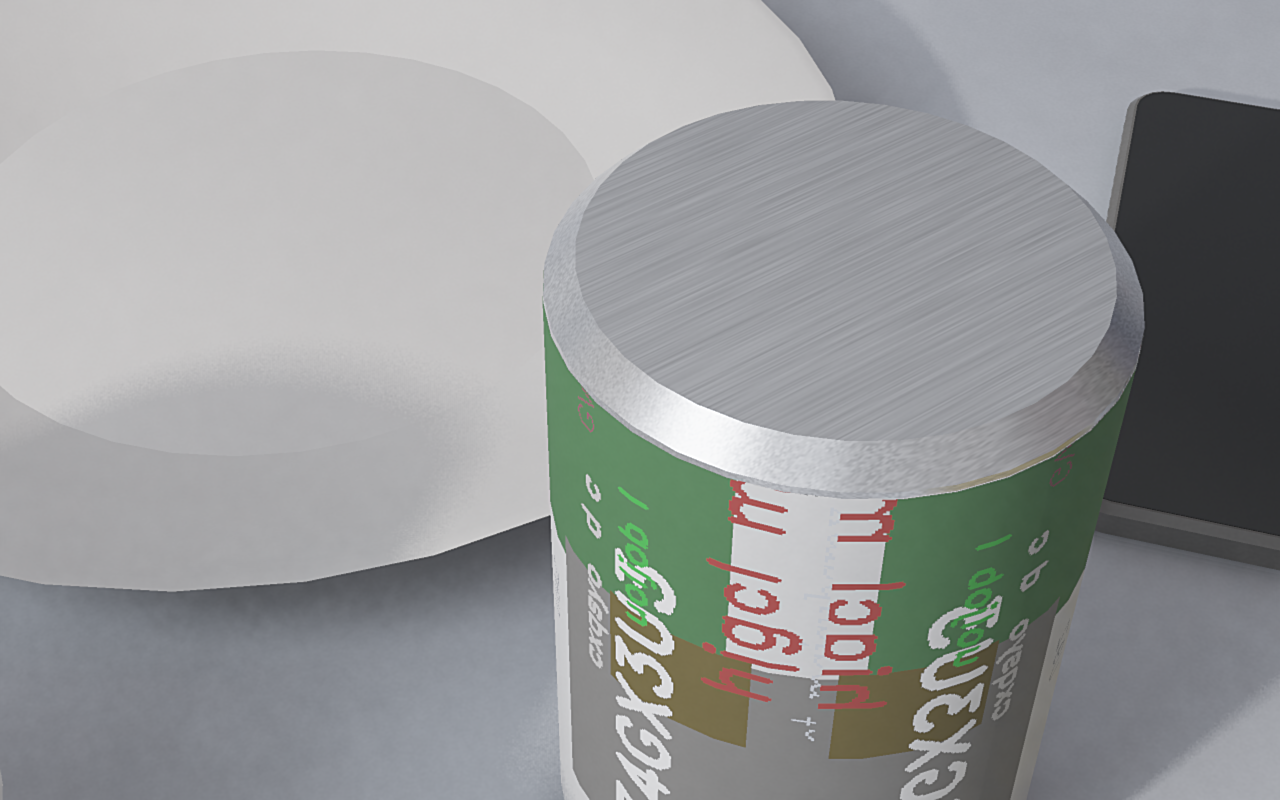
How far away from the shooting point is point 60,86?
1.436 feet

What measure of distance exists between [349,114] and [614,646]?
22.5 centimetres

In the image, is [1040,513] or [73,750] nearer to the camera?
[1040,513]

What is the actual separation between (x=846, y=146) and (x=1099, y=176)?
0.647ft

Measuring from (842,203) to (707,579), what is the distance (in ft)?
0.170

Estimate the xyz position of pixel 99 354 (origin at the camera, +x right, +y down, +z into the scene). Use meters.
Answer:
(-0.108, -0.009, 0.373)

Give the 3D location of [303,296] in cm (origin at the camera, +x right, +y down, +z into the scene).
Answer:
(-7.0, -2.1, 38.6)

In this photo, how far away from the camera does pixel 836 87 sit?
0.451 m

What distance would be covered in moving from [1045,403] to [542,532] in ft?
0.493

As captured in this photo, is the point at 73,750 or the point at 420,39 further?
the point at 420,39

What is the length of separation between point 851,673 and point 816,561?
0.021 metres

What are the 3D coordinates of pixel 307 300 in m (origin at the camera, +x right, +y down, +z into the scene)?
(-0.069, -0.021, 0.385)

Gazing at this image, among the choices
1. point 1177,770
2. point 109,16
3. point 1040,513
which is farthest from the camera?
point 109,16

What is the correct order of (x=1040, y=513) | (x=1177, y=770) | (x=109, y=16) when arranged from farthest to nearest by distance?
(x=109, y=16), (x=1177, y=770), (x=1040, y=513)

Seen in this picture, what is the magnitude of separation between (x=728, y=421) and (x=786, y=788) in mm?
61

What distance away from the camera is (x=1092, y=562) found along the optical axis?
1.113 feet

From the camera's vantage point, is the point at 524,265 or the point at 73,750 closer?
the point at 73,750

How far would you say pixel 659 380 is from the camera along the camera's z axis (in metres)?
0.212

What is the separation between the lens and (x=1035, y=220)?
234 millimetres

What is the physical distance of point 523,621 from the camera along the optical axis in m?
0.328

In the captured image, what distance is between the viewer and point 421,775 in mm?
304

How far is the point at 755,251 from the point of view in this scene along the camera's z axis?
22.9 centimetres

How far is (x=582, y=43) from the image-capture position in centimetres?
44.4
